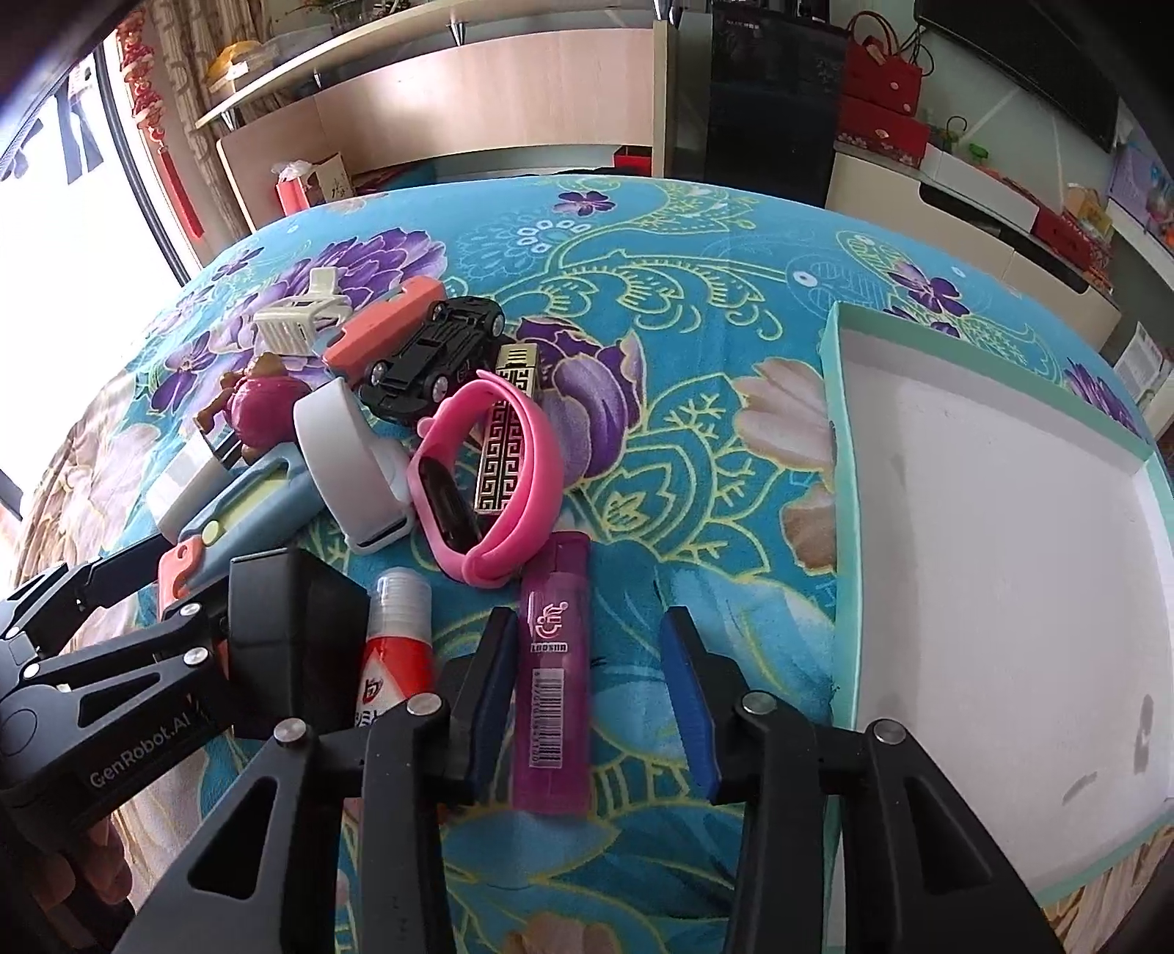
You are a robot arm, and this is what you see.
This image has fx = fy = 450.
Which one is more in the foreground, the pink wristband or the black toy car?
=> The pink wristband
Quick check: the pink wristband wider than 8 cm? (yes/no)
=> No
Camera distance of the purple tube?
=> 10.1 cm
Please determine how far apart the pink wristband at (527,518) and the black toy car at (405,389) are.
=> 7.4 cm
